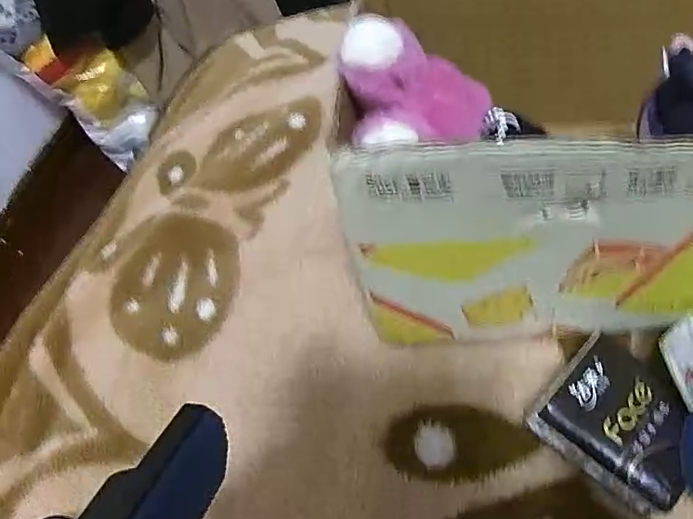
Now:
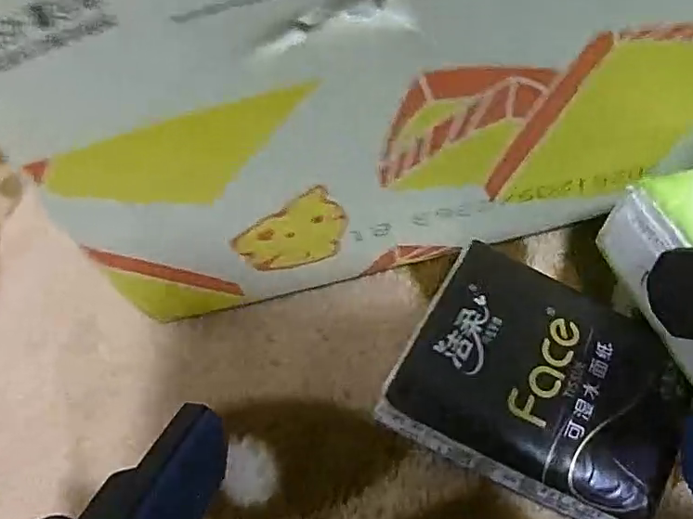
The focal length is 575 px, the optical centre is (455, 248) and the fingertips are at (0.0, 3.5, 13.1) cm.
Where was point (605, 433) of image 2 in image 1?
[654, 454]
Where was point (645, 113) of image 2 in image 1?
out of view
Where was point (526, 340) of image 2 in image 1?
[620, 393]
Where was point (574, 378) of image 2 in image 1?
[643, 420]
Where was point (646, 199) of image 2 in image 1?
out of view
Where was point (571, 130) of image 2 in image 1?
[670, 277]
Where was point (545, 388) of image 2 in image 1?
[625, 421]
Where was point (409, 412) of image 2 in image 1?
[549, 424]
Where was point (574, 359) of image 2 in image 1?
[645, 409]
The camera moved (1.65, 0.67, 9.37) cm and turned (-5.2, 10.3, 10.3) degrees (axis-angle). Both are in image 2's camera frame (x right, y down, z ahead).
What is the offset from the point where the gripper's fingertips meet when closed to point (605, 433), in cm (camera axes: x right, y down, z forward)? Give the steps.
In image 1: (654, 454)
Lens distortion: too large to triangulate
Estimated depth ≈ 11.2 cm
Right of the camera ≈ 3.1 cm
Down from the camera ≈ 3.8 cm
From the fingertips = (right, down, depth) - fingertips = (3.1, 3.8, 11.2) - (0.0, 3.5, 13.1) = (3.1, 0.3, -1.9) cm
Between the fingers? maybe
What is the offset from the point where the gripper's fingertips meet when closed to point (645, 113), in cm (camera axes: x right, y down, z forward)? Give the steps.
In image 1: out of view, so can't triangulate
Estimated depth ≈ 12.5 cm
Right of the camera ≈ 4.4 cm
Down from the camera ≈ -3.1 cm
From the fingertips = (right, down, depth) - fingertips = (4.4, -3.1, 12.5) - (0.0, 3.5, 13.1) = (4.4, -6.6, -0.6) cm
Between the fingers? no
